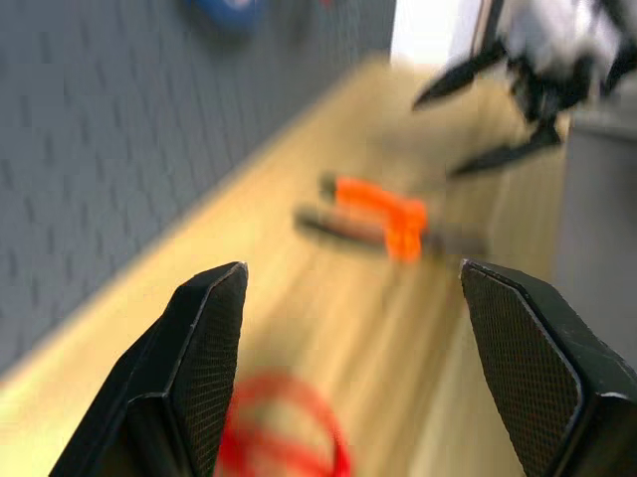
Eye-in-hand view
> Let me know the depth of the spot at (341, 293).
27.9cm.
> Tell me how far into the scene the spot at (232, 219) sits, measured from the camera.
33.3cm.
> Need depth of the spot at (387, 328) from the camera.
25.8cm.
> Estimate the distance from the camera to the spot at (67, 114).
23.1cm.
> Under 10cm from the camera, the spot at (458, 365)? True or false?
False.
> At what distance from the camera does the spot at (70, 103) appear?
23.0cm.
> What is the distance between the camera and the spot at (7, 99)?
20.1cm.
